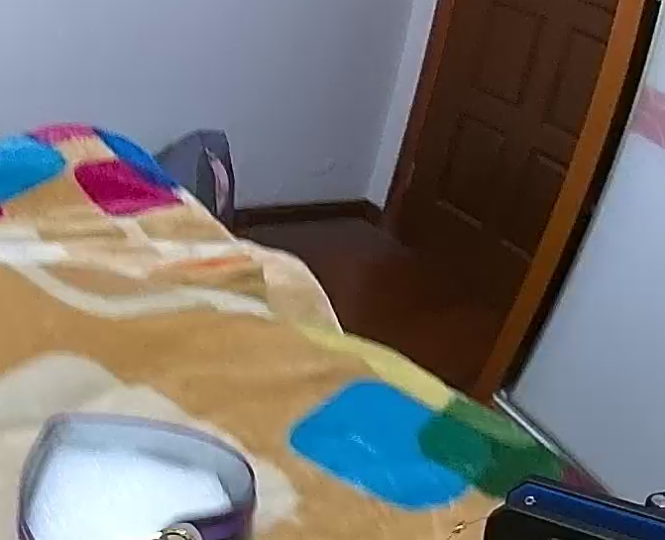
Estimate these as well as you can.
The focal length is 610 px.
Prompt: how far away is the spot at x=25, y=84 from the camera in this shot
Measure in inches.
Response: 51.4 inches

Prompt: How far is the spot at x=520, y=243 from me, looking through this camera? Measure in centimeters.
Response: 196.8 centimeters

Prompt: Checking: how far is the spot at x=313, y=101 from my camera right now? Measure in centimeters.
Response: 201.1 centimeters

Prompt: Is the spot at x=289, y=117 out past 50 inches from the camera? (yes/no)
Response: yes

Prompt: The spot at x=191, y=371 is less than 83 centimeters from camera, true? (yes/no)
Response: yes

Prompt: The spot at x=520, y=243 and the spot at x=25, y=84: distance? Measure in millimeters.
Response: 1531 millimeters

